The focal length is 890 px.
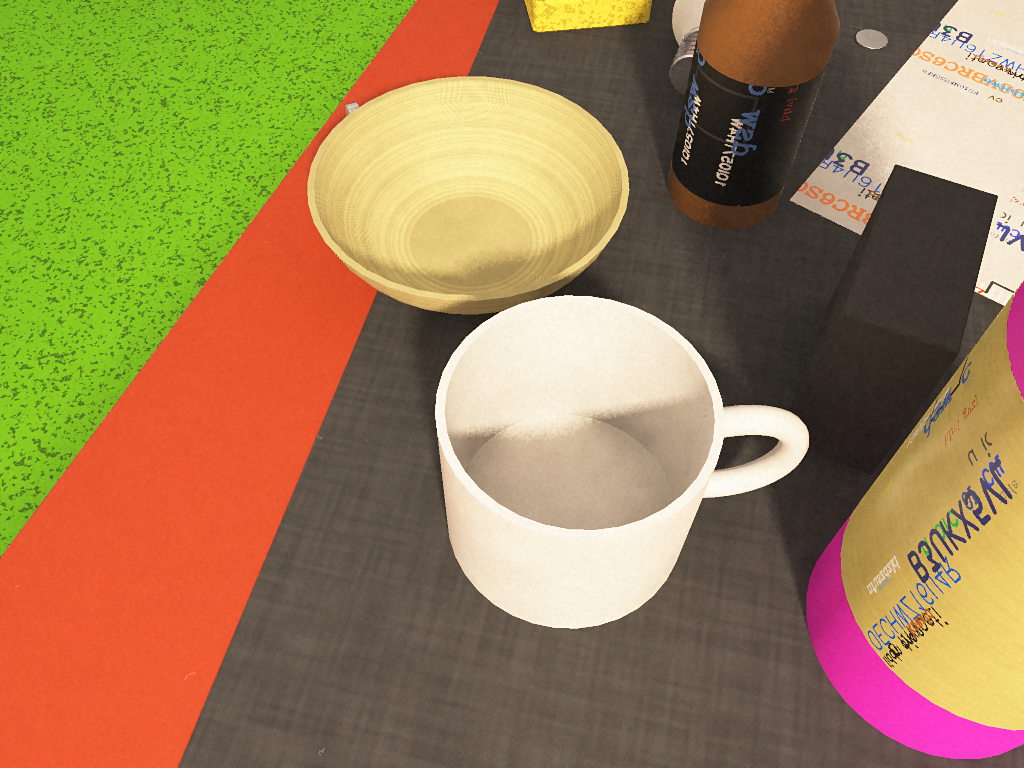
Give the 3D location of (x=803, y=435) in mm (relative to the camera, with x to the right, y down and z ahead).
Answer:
(97, 17, 296)

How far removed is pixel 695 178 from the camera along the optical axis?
0.412m

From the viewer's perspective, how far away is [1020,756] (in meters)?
0.293

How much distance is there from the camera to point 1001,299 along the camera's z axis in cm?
40.4

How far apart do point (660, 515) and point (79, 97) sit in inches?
80.90

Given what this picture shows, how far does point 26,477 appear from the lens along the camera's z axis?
140.8 cm

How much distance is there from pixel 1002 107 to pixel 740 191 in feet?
0.614

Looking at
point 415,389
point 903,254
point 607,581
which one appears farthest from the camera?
point 415,389

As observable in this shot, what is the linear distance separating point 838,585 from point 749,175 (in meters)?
0.194

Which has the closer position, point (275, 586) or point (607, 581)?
point (607, 581)

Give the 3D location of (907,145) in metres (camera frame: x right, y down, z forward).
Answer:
(0.206, -0.124, 0.462)

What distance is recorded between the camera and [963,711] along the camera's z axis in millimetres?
258

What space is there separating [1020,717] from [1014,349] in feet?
0.401

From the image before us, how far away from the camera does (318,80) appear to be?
6.480ft

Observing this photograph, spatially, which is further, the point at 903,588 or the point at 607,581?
the point at 607,581

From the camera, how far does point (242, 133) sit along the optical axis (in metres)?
1.873

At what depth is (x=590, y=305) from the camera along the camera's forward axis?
0.304 metres

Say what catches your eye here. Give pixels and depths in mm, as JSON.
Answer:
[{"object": "coin", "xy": [871, 40], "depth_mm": 510}, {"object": "mug", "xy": [586, 456], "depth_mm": 351}]
